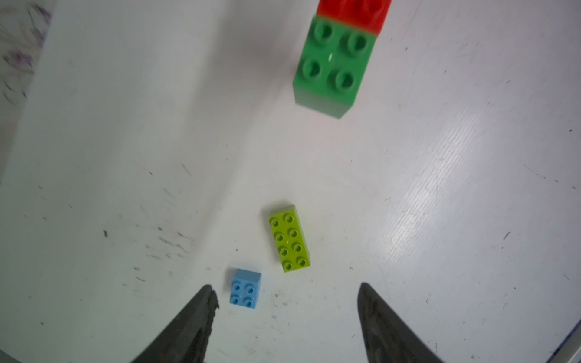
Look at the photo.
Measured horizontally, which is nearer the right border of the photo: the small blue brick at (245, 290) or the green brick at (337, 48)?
the green brick
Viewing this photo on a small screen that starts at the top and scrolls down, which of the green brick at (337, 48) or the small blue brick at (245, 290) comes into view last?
the small blue brick
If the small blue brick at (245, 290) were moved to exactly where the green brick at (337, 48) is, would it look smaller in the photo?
no
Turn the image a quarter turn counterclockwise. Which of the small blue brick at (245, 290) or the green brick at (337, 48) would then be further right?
the small blue brick
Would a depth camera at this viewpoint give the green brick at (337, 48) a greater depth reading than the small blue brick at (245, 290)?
no
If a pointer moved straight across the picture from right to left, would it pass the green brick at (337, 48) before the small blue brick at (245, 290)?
yes
